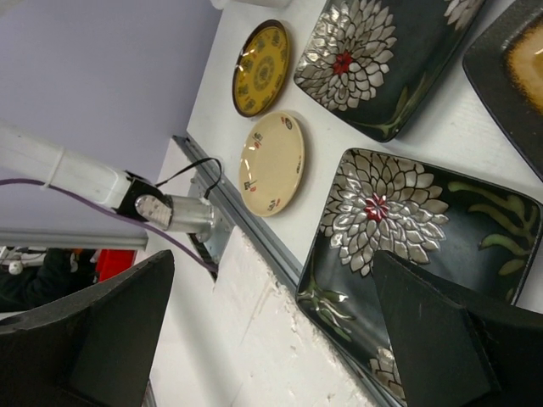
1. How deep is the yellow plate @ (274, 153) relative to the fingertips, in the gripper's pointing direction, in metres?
around 0.298 m
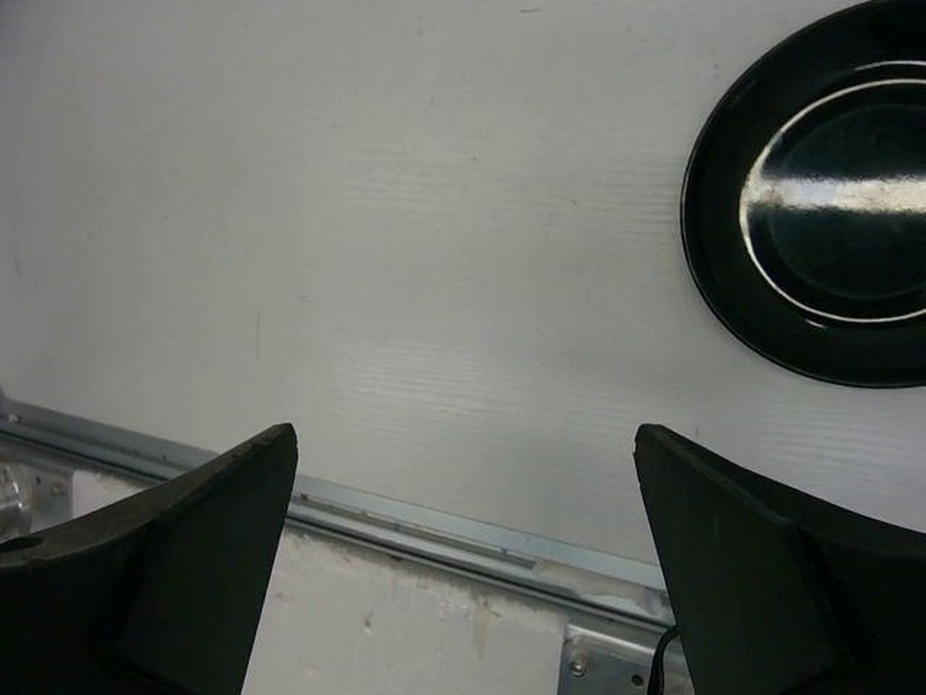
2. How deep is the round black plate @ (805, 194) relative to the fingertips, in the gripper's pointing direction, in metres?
around 0.124 m
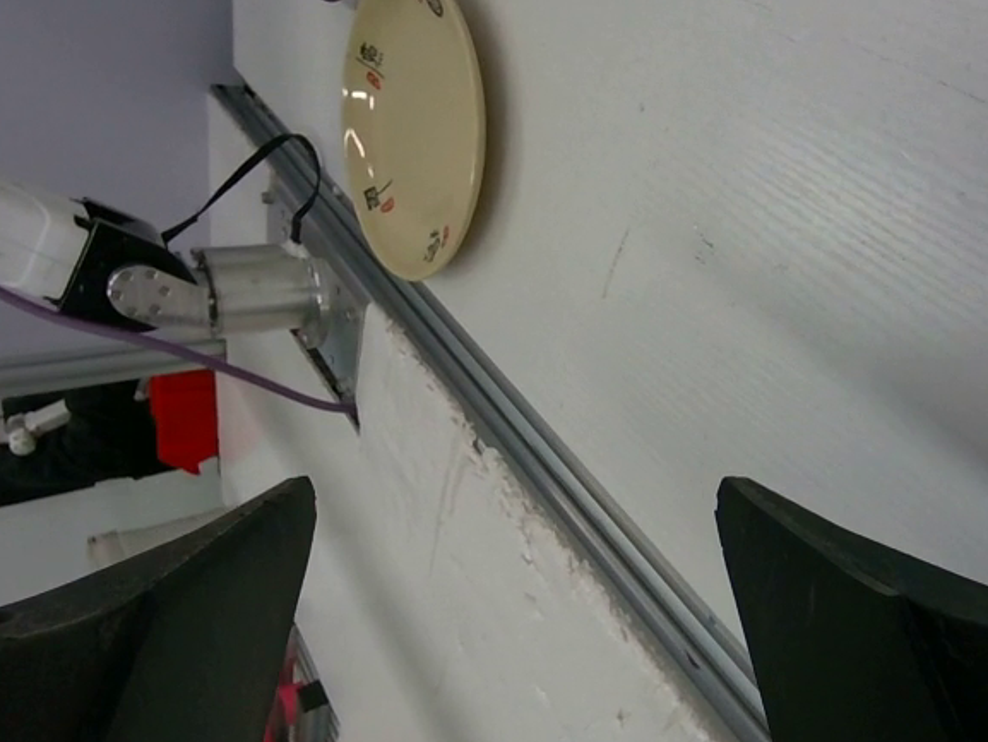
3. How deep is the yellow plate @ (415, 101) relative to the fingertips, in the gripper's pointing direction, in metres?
around 0.260 m
